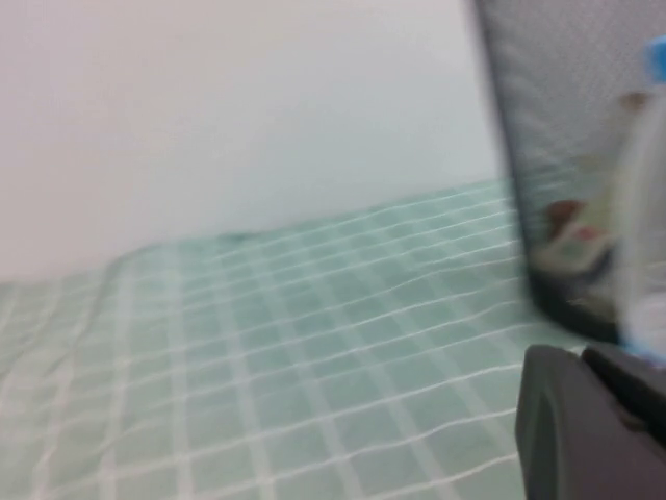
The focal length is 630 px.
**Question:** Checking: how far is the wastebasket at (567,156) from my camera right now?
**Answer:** Approximately 16.3 inches

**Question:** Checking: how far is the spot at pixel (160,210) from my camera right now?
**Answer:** Approximately 29.2 inches

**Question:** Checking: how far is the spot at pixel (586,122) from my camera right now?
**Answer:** Approximately 15.4 inches

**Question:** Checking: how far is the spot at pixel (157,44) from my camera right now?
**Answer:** Approximately 26.3 inches

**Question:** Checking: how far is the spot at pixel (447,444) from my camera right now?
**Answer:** Approximately 14.7 inches

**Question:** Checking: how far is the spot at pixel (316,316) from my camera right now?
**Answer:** Approximately 21.6 inches

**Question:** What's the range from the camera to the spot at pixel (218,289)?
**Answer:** Approximately 25.2 inches

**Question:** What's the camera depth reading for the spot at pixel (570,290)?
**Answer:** Approximately 17.8 inches

